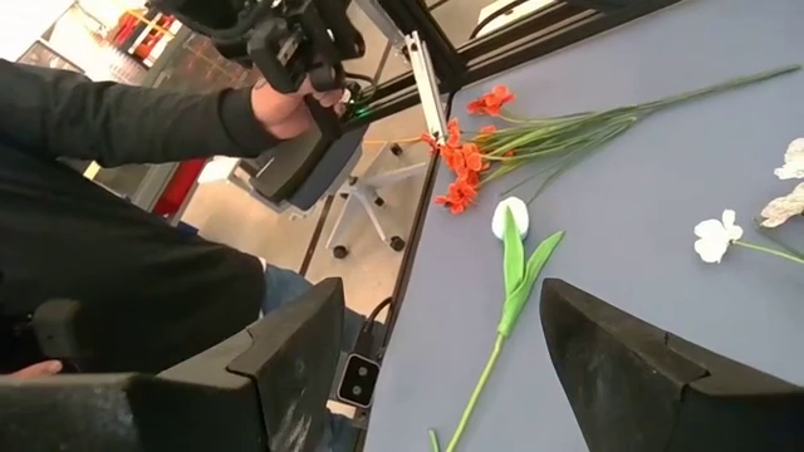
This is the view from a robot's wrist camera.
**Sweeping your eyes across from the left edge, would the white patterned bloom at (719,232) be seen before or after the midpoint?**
After.

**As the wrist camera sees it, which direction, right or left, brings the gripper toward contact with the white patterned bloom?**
Right.

